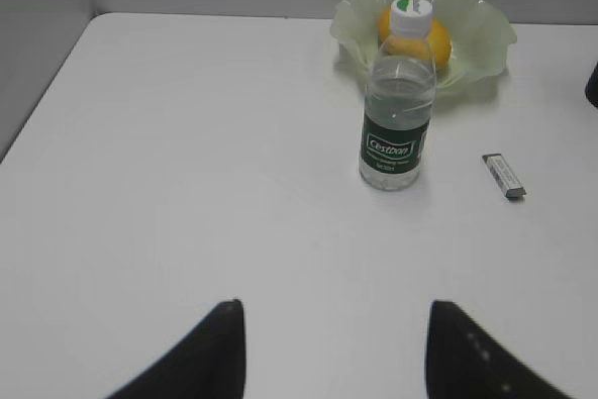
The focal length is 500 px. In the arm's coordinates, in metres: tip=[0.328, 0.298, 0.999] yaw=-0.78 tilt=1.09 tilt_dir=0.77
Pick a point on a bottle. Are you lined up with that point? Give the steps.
Bottle: at (396, 111)
Where the gripper would land, going straight down: below the image
Offset right in the image ≈ 0.061 m
Offset up in the image ≈ 0.275 m
Image right, in the arm's axes = (cos(yaw), sin(yaw)) = (cos(-0.78), sin(-0.78)) = (0.711, -0.703)
Image up, in the arm's axes = (-sin(yaw), cos(yaw)) = (0.703, 0.711)
Move = offset right × image right + offset up × image up = 0.061 × (0.711, -0.703) + 0.275 × (0.703, 0.711) = (0.237, 0.153) m
Target = tip + move = (0.328, 0.298) + (0.237, 0.153) = (0.565, 0.451) m
Distance to move = √(0.237² + 0.153²) = 0.282 m
Lined up (within 0.02 m)? 0.282 ≥ 0.02, so no
